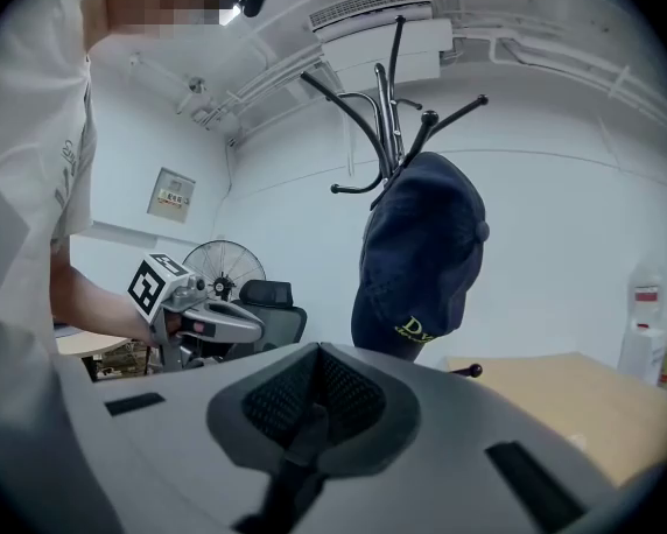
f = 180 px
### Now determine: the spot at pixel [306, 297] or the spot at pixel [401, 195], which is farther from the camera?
The spot at pixel [306, 297] is further.

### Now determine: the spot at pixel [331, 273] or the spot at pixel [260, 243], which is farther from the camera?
The spot at pixel [260, 243] is further.

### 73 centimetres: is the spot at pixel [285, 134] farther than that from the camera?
yes

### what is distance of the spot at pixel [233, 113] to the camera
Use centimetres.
Close to 157 centimetres.

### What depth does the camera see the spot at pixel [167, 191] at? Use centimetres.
I'd say 139 centimetres.

